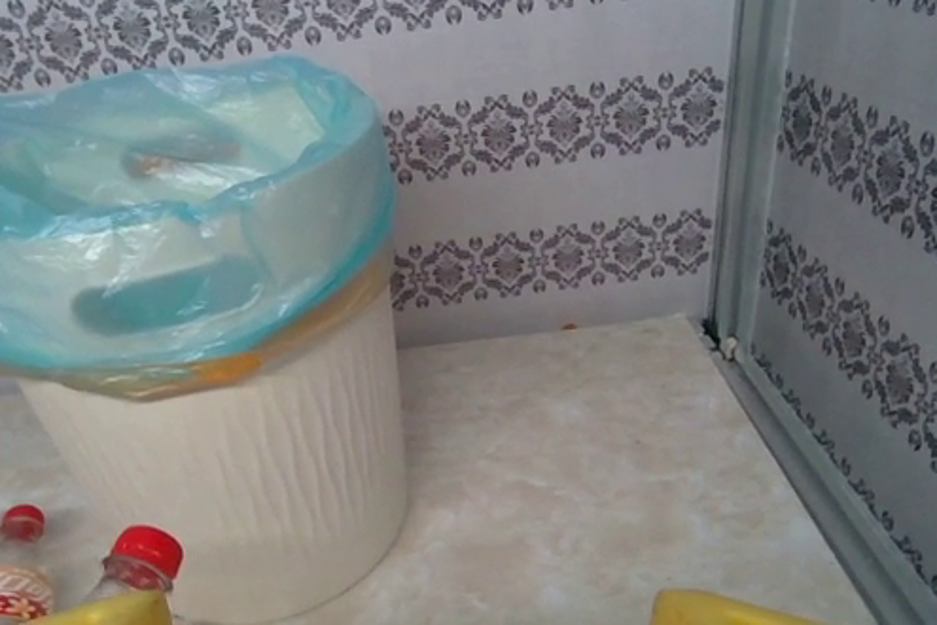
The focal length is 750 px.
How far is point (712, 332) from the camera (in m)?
0.766
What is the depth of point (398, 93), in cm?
65.2
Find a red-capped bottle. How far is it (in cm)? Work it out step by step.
Location: (146, 555)
Edges: (106, 558), (170, 588)
Span in pixels = sqrt((170 - 106)**2 + (588 - 558)**2) = 71 px
Physical span ~ 3.0 cm
Depth = focal length * physical span / span in pixels = 750 * 3.0 / 71 = 31.7 cm
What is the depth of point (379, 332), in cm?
44.6
